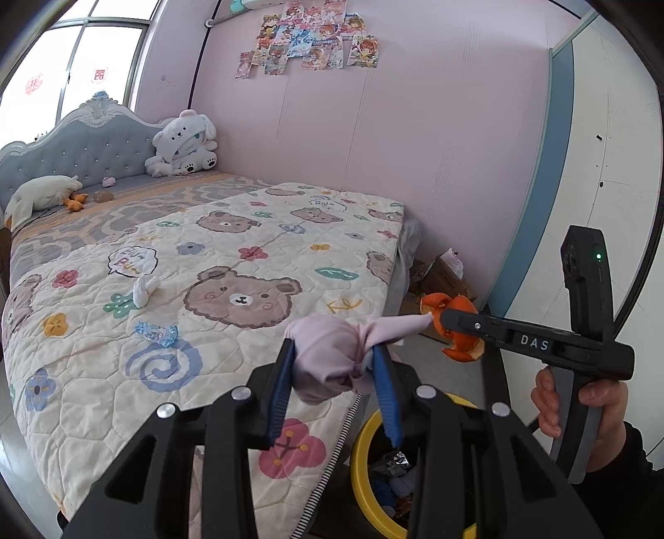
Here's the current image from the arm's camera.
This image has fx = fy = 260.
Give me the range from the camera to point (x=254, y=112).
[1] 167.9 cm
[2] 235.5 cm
1
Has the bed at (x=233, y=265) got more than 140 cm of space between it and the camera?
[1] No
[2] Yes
1
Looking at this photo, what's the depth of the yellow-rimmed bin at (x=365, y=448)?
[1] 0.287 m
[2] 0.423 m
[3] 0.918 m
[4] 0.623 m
1
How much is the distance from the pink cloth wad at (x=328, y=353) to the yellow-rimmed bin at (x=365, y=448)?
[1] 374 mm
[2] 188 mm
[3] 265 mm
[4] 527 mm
3
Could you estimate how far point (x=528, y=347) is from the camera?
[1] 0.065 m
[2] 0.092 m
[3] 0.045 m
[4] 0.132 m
4
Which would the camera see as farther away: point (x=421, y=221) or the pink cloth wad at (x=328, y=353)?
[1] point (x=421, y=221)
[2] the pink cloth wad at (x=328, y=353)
1
